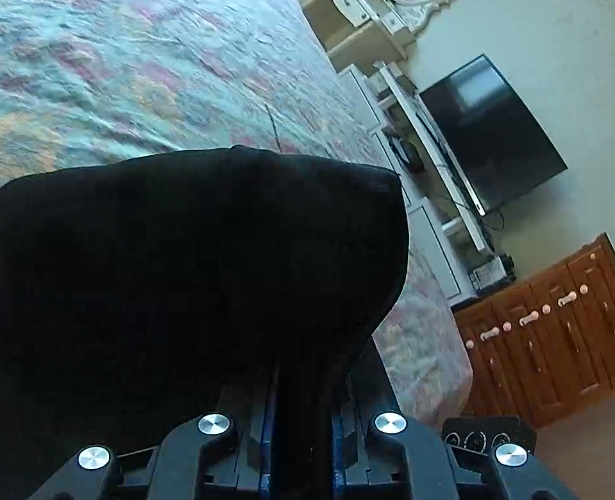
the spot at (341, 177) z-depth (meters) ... 0.11
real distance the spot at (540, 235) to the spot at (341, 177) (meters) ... 2.08
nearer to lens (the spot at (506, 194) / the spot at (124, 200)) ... spot at (124, 200)
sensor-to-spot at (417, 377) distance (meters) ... 0.63
